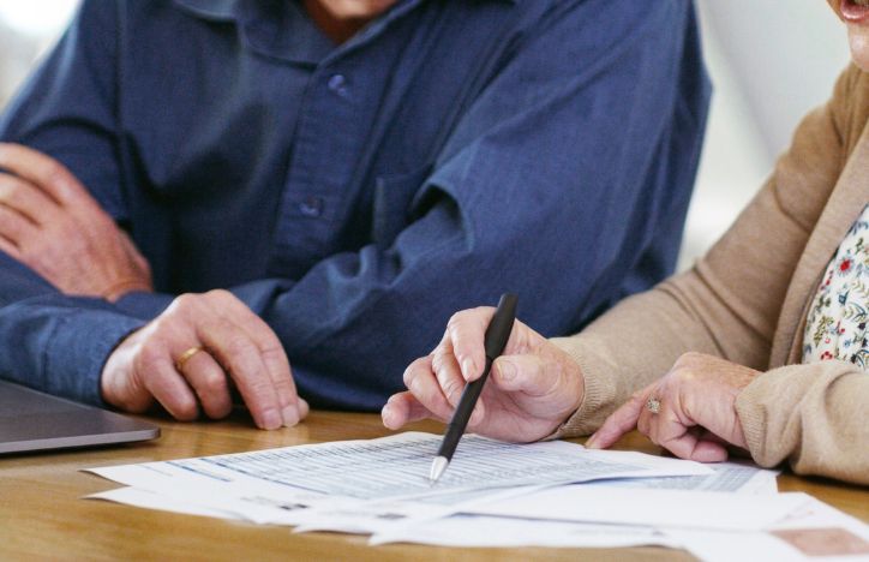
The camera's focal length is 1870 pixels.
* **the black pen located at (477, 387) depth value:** 41.1in
